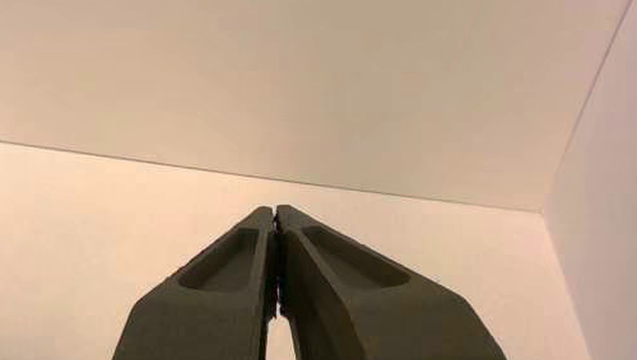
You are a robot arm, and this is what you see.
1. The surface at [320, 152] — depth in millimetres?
695 millimeters
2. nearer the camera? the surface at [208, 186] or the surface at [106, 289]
The surface at [106, 289]
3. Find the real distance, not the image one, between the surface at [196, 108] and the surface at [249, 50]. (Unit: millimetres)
110 millimeters
